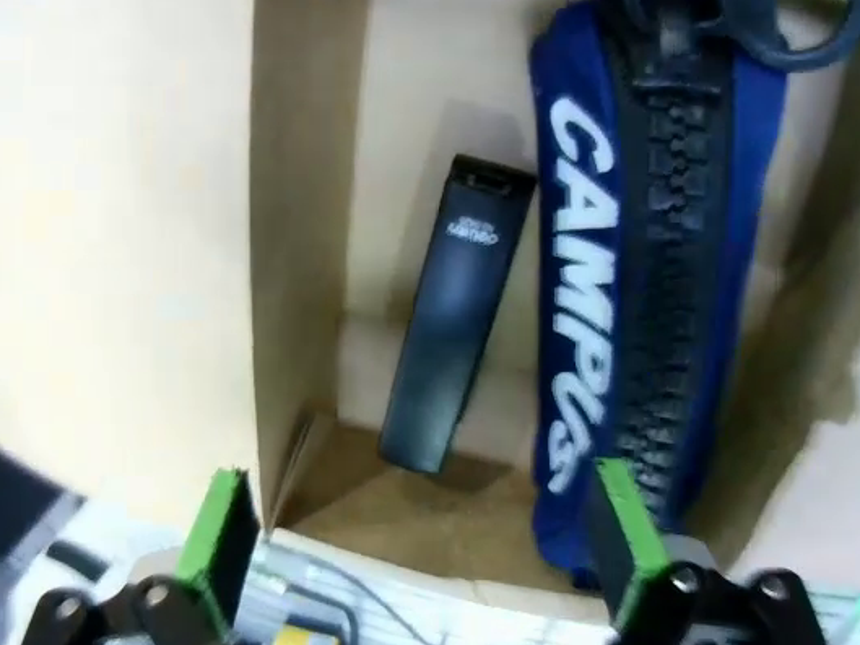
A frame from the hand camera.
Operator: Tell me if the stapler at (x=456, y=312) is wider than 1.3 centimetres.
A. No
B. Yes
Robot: B.
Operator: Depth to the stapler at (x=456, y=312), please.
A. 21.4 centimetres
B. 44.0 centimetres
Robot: A.
